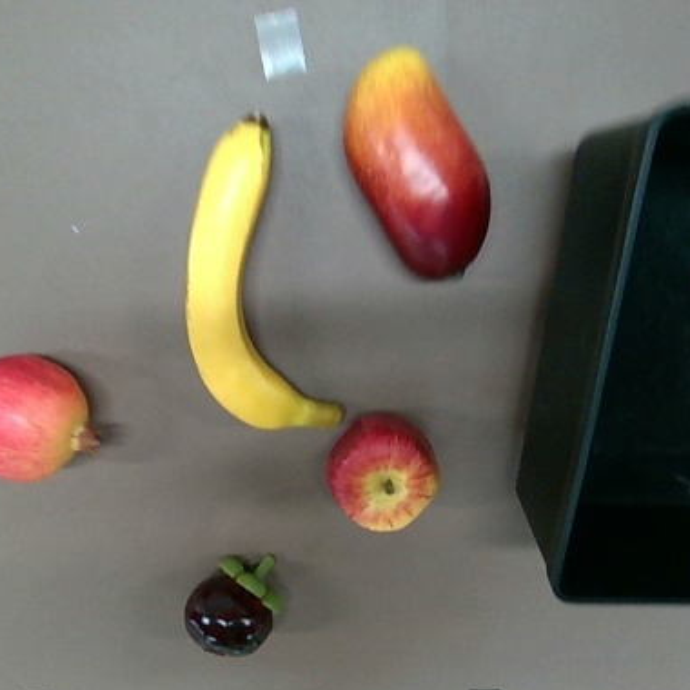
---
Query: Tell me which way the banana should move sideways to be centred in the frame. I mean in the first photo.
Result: Right.
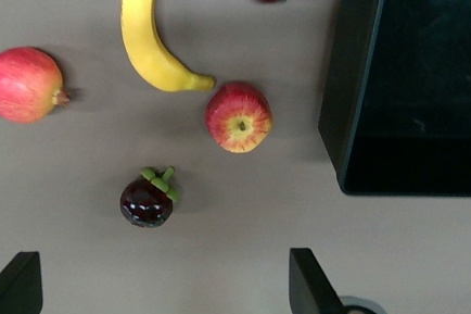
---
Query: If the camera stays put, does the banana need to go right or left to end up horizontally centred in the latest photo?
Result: Right.
